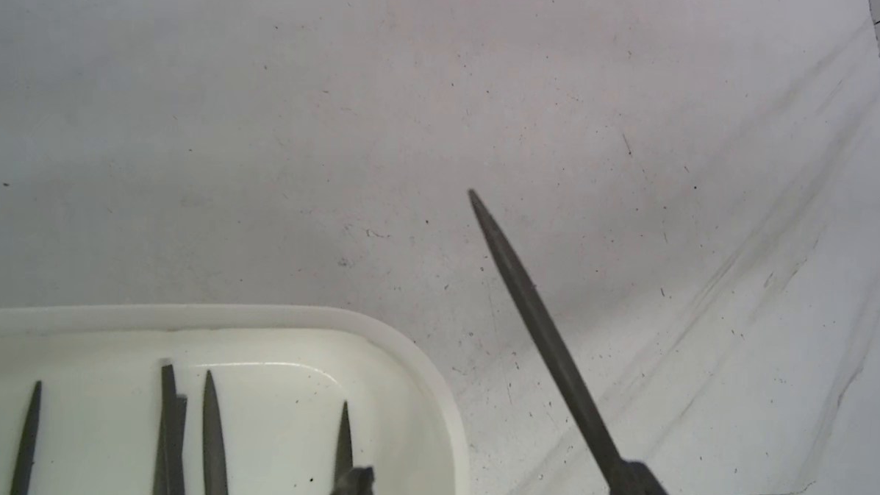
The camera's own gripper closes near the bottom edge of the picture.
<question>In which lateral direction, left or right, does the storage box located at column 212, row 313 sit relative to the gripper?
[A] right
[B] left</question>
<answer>[B] left</answer>
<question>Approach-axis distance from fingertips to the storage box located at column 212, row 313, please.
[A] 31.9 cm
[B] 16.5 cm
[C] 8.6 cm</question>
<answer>[C] 8.6 cm</answer>
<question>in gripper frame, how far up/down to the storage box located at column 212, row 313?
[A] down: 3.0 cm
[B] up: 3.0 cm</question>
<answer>[A] down: 3.0 cm</answer>
